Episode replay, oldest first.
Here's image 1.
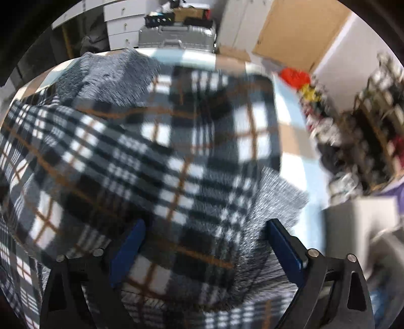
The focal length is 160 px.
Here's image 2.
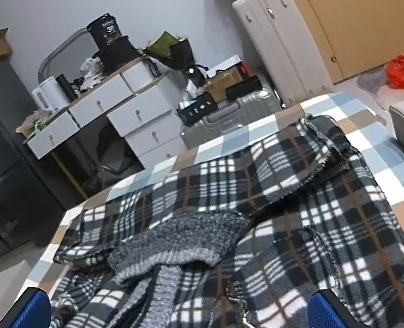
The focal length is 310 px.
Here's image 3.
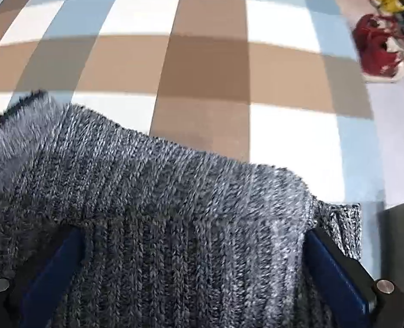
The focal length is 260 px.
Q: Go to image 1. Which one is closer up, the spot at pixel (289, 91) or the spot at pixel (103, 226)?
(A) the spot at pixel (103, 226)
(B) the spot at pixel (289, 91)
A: A
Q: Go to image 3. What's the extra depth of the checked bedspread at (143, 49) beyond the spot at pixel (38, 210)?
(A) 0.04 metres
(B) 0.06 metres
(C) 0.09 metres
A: B
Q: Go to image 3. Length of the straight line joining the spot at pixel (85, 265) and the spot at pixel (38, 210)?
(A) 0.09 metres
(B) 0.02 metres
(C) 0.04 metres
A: C
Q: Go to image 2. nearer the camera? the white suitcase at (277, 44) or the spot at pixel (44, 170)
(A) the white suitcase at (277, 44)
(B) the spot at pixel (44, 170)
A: A
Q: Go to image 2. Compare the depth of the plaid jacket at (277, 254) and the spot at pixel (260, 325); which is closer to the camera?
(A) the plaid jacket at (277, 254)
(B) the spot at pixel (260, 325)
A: B
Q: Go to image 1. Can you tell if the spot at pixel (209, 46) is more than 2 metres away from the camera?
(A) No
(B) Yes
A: A
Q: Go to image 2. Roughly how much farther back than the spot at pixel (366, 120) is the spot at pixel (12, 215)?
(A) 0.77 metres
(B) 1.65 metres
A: B
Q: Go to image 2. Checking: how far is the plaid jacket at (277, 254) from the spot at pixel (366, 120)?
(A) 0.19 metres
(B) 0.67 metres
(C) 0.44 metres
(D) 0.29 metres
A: D
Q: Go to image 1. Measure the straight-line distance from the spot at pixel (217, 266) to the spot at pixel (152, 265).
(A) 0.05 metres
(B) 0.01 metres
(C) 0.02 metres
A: A
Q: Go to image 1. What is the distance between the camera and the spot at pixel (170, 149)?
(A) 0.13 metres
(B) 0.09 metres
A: A
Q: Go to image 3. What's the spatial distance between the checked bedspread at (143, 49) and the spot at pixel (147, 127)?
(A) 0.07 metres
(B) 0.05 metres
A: A
